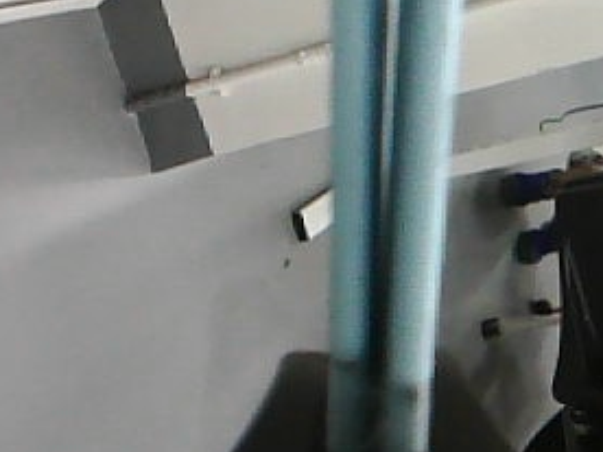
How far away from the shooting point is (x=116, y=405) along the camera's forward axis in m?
1.481

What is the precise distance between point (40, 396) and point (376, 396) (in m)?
1.333

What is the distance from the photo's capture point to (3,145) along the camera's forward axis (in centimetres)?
138.7

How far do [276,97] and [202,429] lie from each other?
507 mm

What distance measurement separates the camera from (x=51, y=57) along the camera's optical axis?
1.488 m

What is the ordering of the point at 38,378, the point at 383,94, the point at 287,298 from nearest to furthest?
the point at 383,94
the point at 38,378
the point at 287,298

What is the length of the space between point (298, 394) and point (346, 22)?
3.6 cm

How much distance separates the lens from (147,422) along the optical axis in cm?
152.7

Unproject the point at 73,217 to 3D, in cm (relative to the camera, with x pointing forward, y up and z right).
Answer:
(147.1, 1.3, -30.4)

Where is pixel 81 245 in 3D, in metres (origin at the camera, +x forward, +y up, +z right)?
(1.479, -0.026, -0.294)

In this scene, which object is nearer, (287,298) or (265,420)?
(265,420)

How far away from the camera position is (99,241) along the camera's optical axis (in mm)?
1506

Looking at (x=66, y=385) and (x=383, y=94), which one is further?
(x=66, y=385)

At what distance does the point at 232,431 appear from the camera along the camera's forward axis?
5.517 feet

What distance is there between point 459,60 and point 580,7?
17.0 cm

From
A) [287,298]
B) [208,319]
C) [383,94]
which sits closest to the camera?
[383,94]

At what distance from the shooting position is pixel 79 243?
147.5 centimetres

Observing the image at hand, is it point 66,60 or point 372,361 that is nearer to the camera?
point 372,361

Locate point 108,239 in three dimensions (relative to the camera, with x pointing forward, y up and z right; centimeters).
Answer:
(152.4, -1.8, -26.7)

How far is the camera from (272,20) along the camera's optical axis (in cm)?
146.2

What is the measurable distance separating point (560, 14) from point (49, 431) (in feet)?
2.673

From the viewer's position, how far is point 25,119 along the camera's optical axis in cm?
142.4
